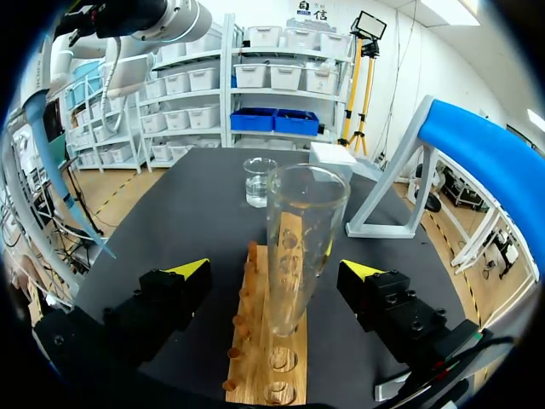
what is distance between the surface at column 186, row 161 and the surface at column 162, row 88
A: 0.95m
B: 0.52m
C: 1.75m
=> C
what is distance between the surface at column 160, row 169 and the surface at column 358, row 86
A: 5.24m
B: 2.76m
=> B
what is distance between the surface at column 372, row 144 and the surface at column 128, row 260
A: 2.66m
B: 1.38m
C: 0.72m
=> A
